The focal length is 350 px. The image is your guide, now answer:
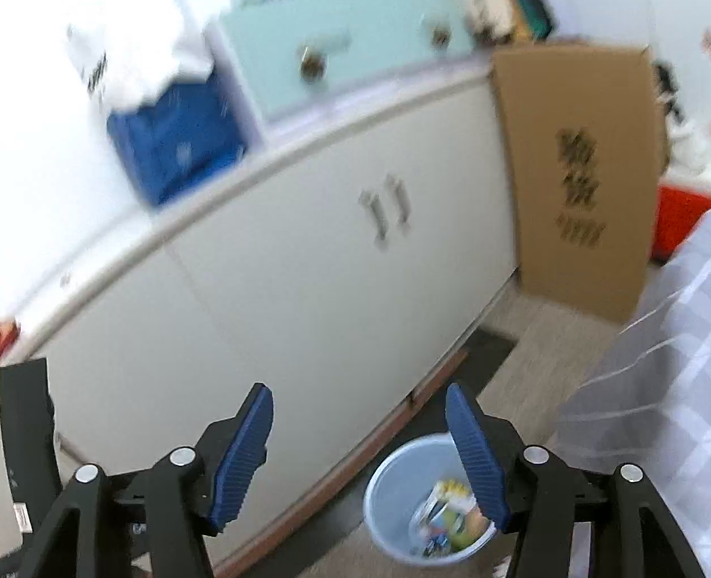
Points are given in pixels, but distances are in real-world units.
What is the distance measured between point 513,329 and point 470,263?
30.2 cm

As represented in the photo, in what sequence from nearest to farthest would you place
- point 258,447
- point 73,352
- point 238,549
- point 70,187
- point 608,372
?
point 258,447, point 608,372, point 73,352, point 70,187, point 238,549

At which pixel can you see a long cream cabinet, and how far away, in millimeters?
(302,268), 589 millimeters

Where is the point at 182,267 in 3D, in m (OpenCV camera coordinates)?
(-0.246, -0.032, 0.453)

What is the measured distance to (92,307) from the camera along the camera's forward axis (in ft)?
1.22

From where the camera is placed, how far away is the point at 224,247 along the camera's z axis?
0.49 metres

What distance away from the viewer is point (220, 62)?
0.51 meters

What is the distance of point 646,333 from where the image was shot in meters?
0.18

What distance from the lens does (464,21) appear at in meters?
0.76

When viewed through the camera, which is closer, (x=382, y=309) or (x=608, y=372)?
(x=608, y=372)

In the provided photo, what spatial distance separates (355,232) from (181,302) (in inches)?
13.12

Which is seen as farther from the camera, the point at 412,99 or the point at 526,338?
the point at 526,338

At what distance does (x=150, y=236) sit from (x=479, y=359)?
3.067 feet

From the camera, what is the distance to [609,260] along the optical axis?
0.81 metres

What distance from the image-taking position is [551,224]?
35.95 inches

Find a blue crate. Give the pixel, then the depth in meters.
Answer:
(178,138), 0.515 meters

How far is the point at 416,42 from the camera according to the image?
0.70 metres

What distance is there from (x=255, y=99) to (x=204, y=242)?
29.1cm

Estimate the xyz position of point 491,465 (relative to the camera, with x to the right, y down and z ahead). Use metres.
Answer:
(0.035, 0.045, 0.076)
